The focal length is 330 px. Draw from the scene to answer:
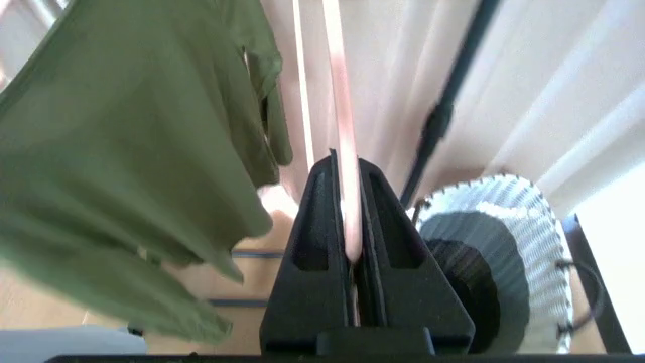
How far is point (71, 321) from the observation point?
0.985m

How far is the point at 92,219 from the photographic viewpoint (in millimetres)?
335

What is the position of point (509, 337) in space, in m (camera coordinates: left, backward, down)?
(-0.466, -0.815, 0.383)

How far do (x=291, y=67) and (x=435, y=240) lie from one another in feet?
2.196

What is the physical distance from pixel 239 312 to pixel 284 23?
790mm

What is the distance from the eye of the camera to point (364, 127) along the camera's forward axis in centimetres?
90.8

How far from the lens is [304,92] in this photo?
2.556 ft

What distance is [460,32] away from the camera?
659mm

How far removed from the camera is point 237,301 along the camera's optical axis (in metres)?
0.981

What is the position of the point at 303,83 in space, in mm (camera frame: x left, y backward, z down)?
(42, -756, -231)

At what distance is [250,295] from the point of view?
39.10 inches

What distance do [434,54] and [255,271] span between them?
0.781m

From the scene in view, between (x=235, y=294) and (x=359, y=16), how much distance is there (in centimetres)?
82.4

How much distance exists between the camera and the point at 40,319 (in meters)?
0.971

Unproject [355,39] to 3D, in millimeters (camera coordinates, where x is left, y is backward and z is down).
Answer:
(-67, -665, -292)

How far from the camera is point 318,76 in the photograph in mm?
740
